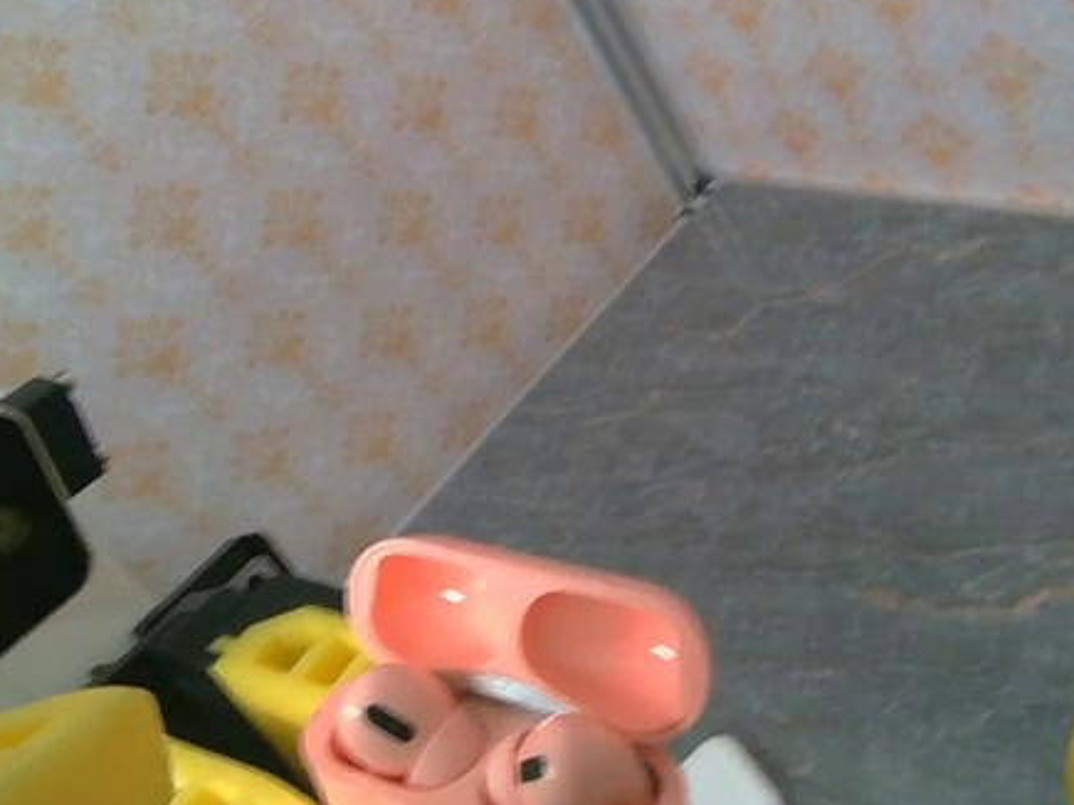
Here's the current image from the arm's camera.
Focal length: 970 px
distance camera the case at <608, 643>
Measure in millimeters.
143 millimeters
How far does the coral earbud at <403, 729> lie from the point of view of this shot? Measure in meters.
0.138 meters
